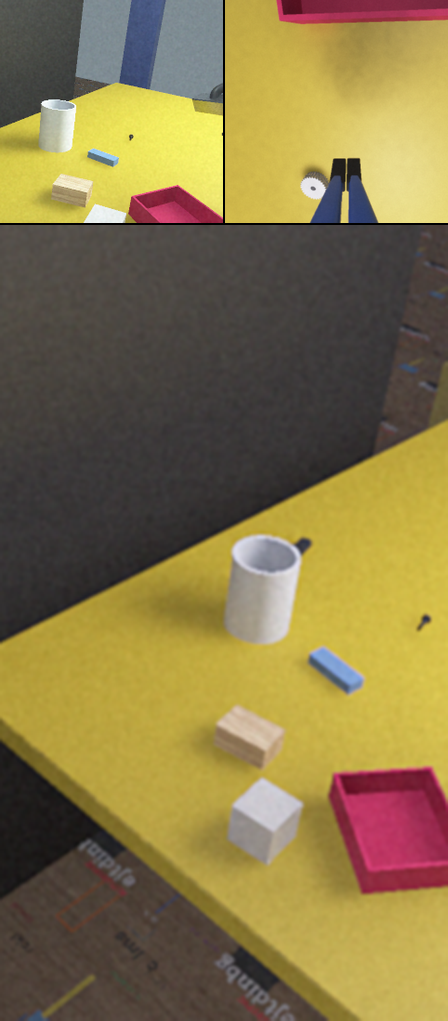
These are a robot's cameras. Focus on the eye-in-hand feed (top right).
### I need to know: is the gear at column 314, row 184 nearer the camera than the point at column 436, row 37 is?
No

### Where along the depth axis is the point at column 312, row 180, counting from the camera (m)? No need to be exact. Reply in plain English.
Relative to the camera, the point at column 312, row 180 sits at a depth of 0.22m.

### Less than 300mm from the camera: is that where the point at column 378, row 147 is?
Yes

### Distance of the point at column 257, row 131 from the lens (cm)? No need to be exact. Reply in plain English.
From where the picture was taken, the point at column 257, row 131 is about 23cm away.

